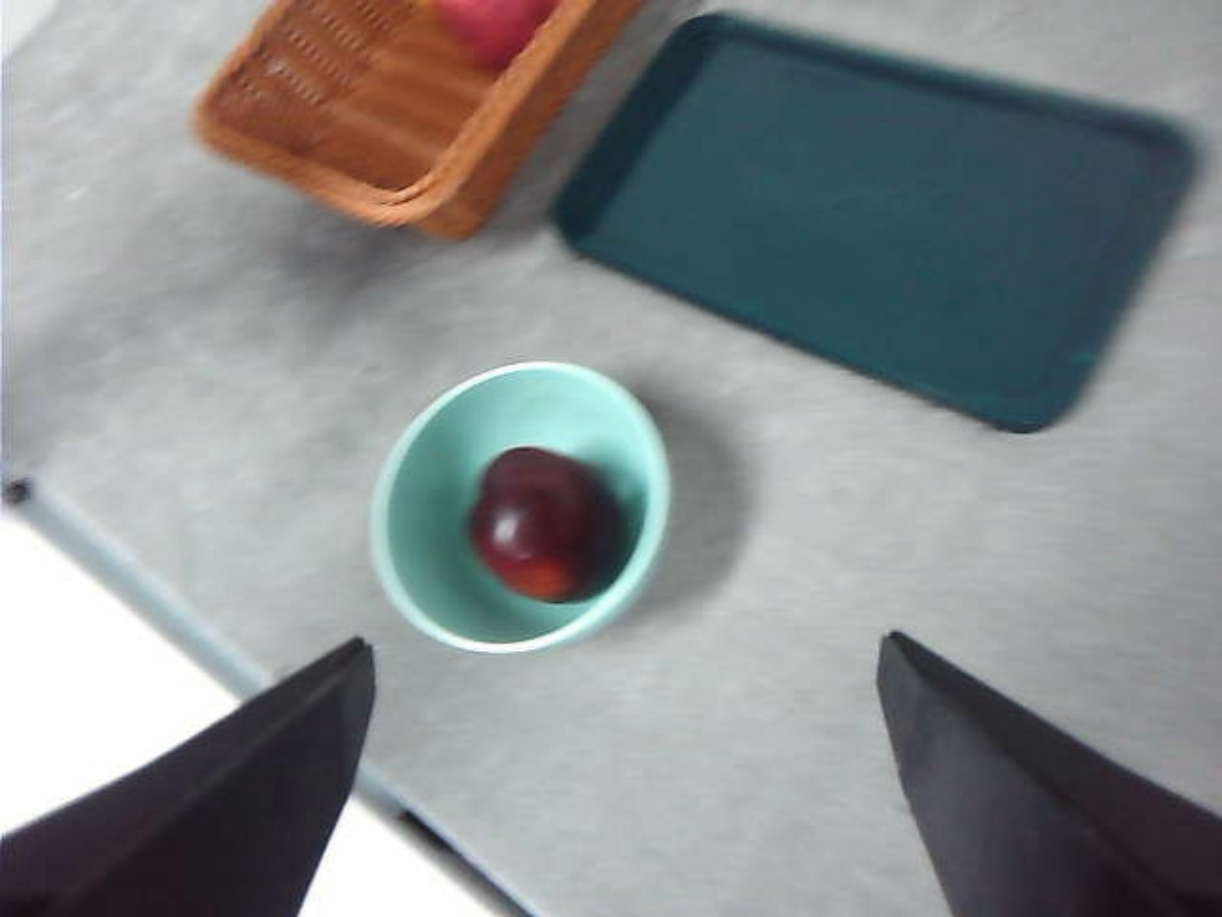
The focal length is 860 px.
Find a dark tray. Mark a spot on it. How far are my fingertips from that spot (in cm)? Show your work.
Where the fingertips would meet: at (633, 662), depth ≈ 12.3 cm
Dark tray: at (898, 211), depth ≈ 39.7 cm
Ahead = object depth − fingertip depth = 39.7 − 12.3 = 27.4 cm
Right of the fingertips ≈ 12.4 cm
Down from the fingertips ≈ -14.2 cm
Total distance = √(ahead² + right² + down²) = √(27.4² + 12.4² + (-14.2)²) = 33.3 cm
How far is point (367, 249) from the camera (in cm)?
48.9
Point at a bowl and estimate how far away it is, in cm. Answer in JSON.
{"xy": [411, 537], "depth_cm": 35.3}
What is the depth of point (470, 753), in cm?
35.8
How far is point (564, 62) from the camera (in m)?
0.459
